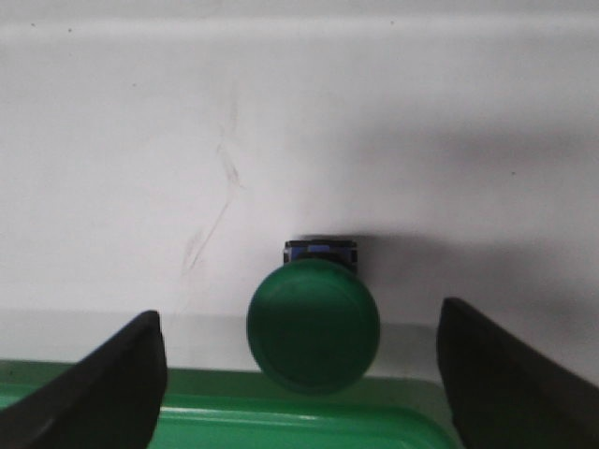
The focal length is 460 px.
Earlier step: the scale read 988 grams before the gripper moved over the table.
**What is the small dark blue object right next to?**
It is right next to the round green object.

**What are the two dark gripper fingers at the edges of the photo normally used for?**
They are normally used for grasping and holding objects.

**Quick one: depth of the green cap at (x=314, y=324)?**
0.132 m

**How far does the spot at (x=22, y=424) lie from the point of view of this shot?**
0.068 m

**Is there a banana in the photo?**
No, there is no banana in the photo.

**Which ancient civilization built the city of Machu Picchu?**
The Inca

**distance the green cap at (x=314, y=324) and the spot at (x=371, y=354)**
0.018 m

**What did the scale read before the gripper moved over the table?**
988 grams

**Range to the spot at (x=410, y=317)?**
0.205 m

